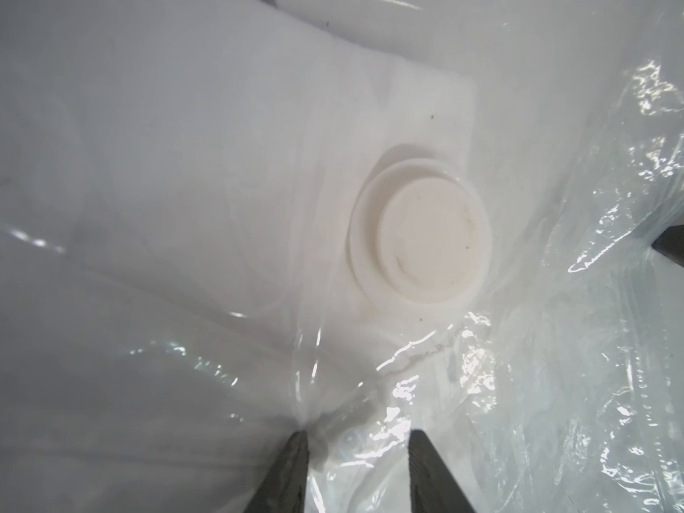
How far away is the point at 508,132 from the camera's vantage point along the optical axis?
0.142 m

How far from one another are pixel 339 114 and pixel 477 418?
0.470 ft

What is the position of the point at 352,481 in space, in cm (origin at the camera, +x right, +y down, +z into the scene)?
(0.4, 8.5, 11.4)

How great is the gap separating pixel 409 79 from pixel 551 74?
96 millimetres

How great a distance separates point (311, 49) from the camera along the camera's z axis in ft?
0.302

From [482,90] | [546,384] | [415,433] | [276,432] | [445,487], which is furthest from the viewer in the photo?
[546,384]

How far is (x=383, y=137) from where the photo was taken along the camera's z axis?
0.329 ft

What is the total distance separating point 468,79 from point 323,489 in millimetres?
168

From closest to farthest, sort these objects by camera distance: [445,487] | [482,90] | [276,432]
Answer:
[445,487], [276,432], [482,90]

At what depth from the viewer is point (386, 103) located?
0.101m

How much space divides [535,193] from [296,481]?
16.2cm

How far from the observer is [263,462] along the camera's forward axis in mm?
108

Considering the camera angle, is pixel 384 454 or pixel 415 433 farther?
pixel 384 454

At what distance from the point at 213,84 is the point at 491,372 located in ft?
0.548

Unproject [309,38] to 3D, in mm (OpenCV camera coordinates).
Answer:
(-10, -65, 92)

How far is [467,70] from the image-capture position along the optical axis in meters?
0.127

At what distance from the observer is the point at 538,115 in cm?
14.9

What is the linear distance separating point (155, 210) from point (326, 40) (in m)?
0.074

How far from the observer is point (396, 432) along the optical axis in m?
0.125

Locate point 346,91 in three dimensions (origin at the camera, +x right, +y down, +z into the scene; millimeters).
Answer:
(1, -51, 95)

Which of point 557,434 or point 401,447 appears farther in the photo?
point 557,434

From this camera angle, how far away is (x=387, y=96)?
101mm

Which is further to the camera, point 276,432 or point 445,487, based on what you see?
point 276,432
